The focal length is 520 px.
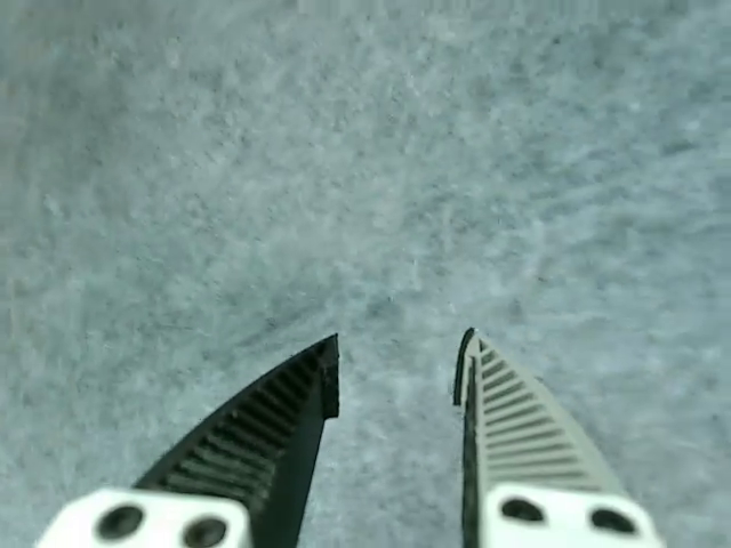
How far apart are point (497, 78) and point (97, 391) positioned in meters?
0.172

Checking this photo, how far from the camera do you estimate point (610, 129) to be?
132 millimetres

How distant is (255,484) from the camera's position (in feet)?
0.274

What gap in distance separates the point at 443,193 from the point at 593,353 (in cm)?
6.0

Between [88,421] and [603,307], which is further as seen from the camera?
[88,421]

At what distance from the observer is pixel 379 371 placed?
0.526ft

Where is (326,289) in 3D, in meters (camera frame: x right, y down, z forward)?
(-0.009, 0.006, 0.161)

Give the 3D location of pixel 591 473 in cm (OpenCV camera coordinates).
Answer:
(3.7, 3.3, 8.3)

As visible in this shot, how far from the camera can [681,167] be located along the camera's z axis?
0.129 m

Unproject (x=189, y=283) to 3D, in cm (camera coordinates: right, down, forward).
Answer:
(-5.6, 0.5, 17.4)

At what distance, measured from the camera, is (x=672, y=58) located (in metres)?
0.125

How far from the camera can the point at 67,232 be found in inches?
7.16

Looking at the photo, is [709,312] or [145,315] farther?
[145,315]

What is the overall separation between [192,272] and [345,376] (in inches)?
2.41

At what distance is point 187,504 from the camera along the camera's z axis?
74 millimetres

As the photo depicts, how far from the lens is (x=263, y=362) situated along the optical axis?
172mm

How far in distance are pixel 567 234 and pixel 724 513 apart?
9.0cm

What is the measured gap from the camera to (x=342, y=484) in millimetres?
171

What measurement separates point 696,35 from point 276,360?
14.4 cm

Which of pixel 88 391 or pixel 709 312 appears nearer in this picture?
pixel 709 312

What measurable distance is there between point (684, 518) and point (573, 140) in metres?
0.110
